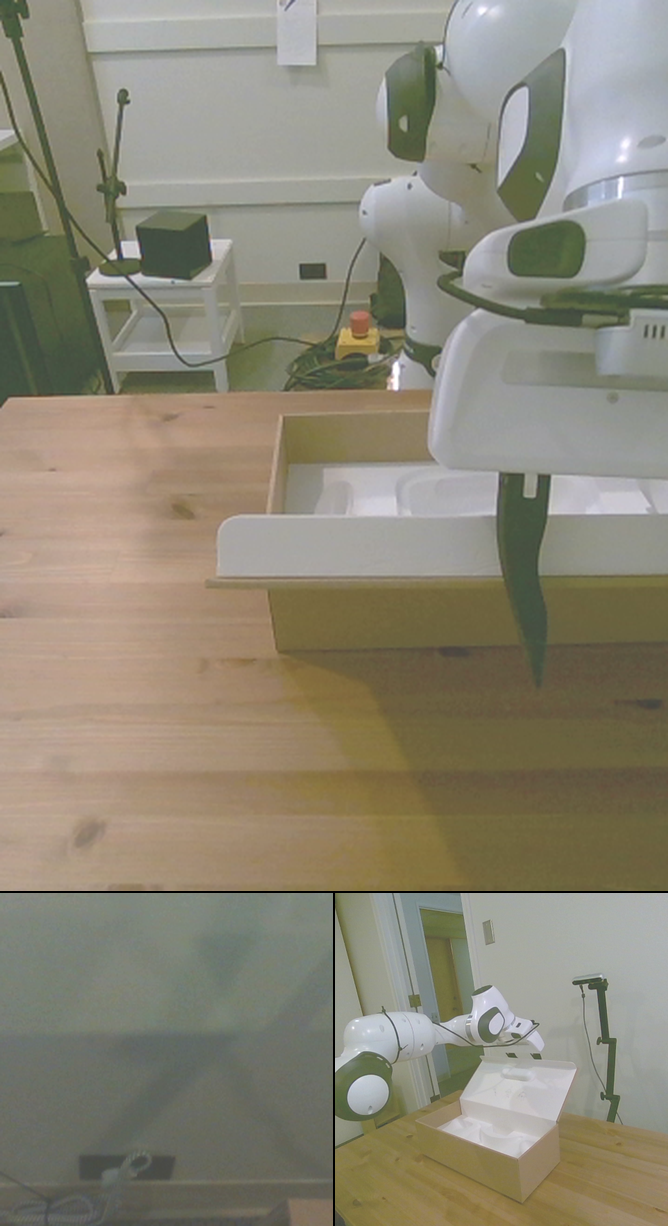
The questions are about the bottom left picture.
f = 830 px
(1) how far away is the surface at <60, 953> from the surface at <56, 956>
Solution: about 5 millimeters
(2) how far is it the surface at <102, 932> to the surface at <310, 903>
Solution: about 172 millimeters
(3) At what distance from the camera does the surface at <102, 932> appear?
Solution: about 683 millimeters
